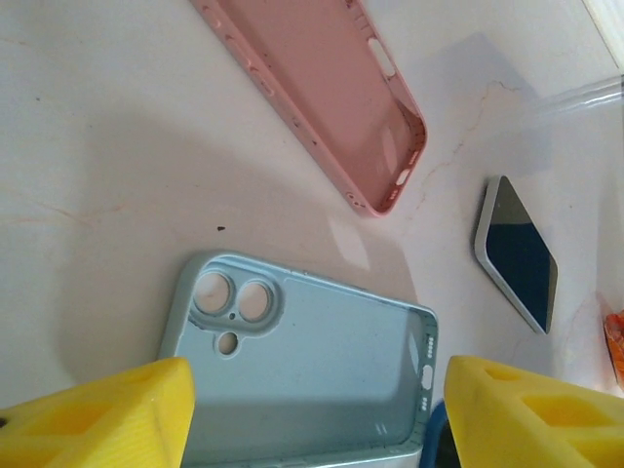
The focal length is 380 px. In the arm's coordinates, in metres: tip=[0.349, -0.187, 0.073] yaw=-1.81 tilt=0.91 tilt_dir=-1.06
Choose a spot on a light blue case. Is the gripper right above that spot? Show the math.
Light blue case: at (324, 384)
Going straight down, the gripper lands at: (210, 348)
Error right in the image ≈ 0.055 m
Error up in the image ≈ -0.022 m
Image right, in the arm's axes = (cos(yaw), sin(yaw)) = (cos(-1.81), sin(-1.81)) = (-0.237, -0.972)
Image up, in the arm's axes = (-sin(yaw), cos(yaw)) = (0.972, -0.237)
Move = error right * image right + error up * image up = 0.055 * (-0.237, -0.972) + (-0.022) * (0.972, -0.237) = (-0.034, -0.048) m
New position = tip + move = (0.349, -0.187) + (-0.034, -0.048) = (0.315, -0.235) m
Length of the move = sqrt((-0.034)^2 + (-0.048)^2) = 0.059 m
Lined up (within 0.02 m)? 0.059 >= 0.02, so no
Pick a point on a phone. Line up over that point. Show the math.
Phone: at (512, 251)
Going straight down, the gripper lands at: (210, 348)
Error right in the image ≈ 0.237 m
Error up in the image ≈ 0.042 m
Image right, in the arm's axes = (cos(yaw), sin(yaw)) = (cos(-1.81), sin(-1.81)) = (-0.237, -0.972)
Image up, in the arm's axes = (-sin(yaw), cos(yaw)) = (0.972, -0.237)
Move = error right * image right + error up * image up = 0.237 * (-0.237, -0.972) + 0.042 * (0.972, -0.237) = (-0.015, -0.240) m
New position = tip + move = (0.349, -0.187) + (-0.015, -0.240) = (0.334, -0.427) m
Length of the move = sqrt((-0.015)^2 + (-0.240)^2) = 0.240 m
Lined up to begin with (within 0.02 m)? 0.240 >= 0.02, so no
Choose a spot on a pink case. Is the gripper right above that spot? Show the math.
Pink case: at (315, 58)
Going straight down, the gripper lands at: (210, 348)
Error right in the image ≈ 0.046 m
Error up in the image ≈ 0.124 m
Image right, in the arm's axes = (cos(yaw), sin(yaw)) = (cos(-1.81), sin(-1.81)) = (-0.237, -0.972)
Image up, in the arm's axes = (-sin(yaw), cos(yaw)) = (0.972, -0.237)
Move = error right * image right + error up * image up = 0.046 * (-0.237, -0.972) + 0.124 * (0.972, -0.237) = (0.110, -0.074) m
New position = tip + move = (0.349, -0.187) + (0.110, -0.074) = (0.459, -0.261) m
Length of the move = sqrt(0.110^2 + (-0.074)^2) = 0.133 m
Lined up (within 0.02 m)? 0.133 >= 0.02, so no
